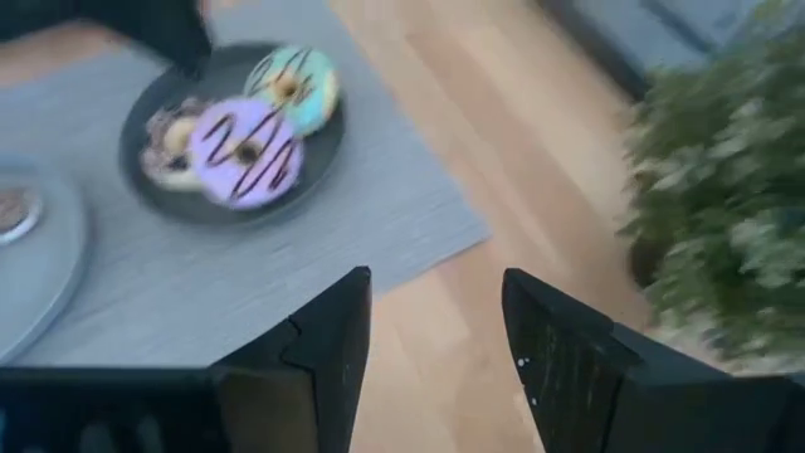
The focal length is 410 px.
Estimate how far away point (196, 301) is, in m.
0.31
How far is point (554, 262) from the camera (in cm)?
31.6
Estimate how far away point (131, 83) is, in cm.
40.0
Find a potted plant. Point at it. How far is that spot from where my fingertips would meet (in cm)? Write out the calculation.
Where the fingertips would meet: pixel (442, 292), depth ≈ 10.9 cm
Potted plant: pixel (717, 144), depth ≈ 15.9 cm
Forward = object depth - fingertip depth = 15.9 - 10.9 = 5.0 cm
Right of the fingertips ≈ 11.4 cm
Down from the fingertips ≈ -5.0 cm
Total distance = sqrt(forward^2 + right^2 + down^2) = sqrt(5.0^2 + 11.4^2 + (-5.0)^2) = 13.4 cm
